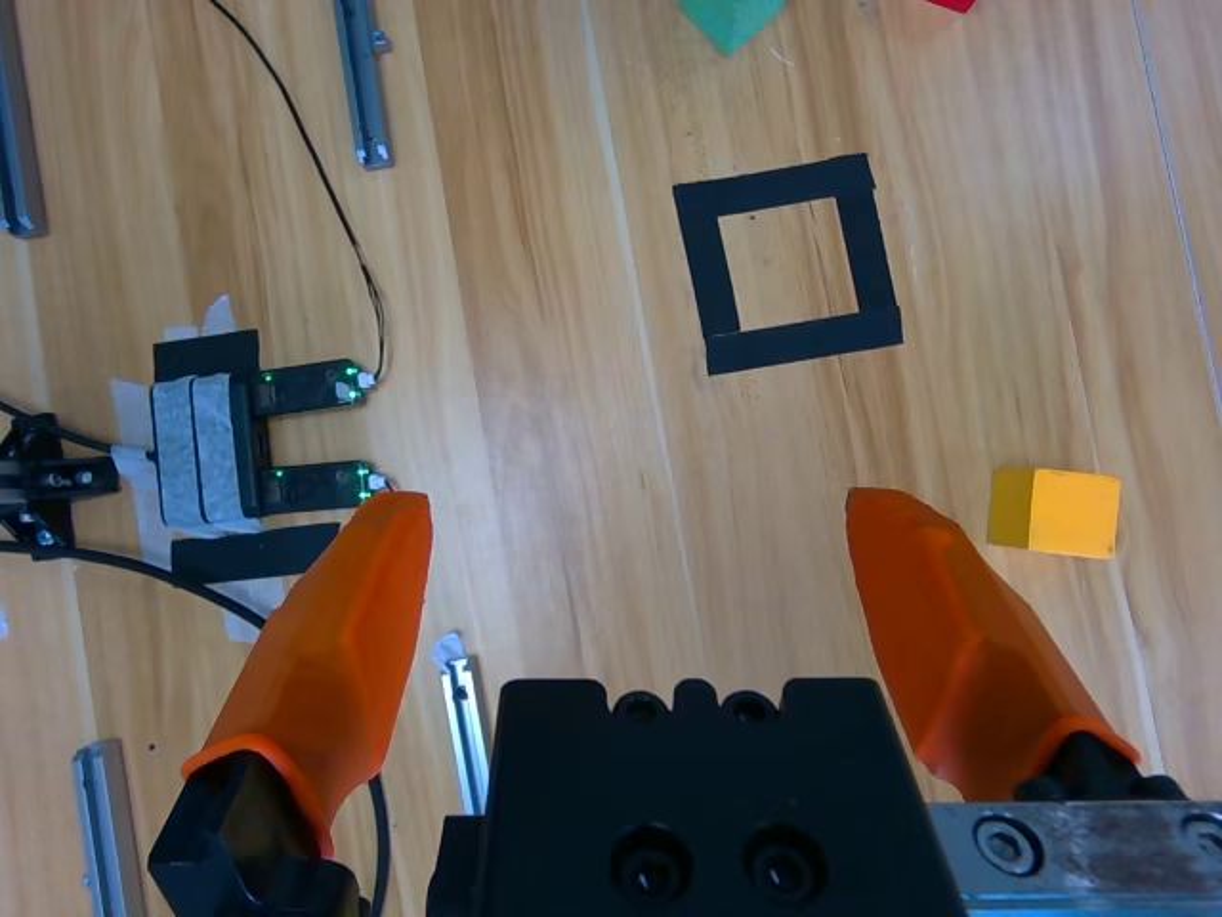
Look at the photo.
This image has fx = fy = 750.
Q: If the yellow cube @ (1054, 512)'s image x-coordinate (increasing rightward) were mistakenly reported using the dark tape square's, would the value be too small or too large?
A: Too small
Q: Passing an item from the spot of the yellow cube @ (1054, 512) to the spot of the dark tape square, which image direction does it move: left or right?
A: Left
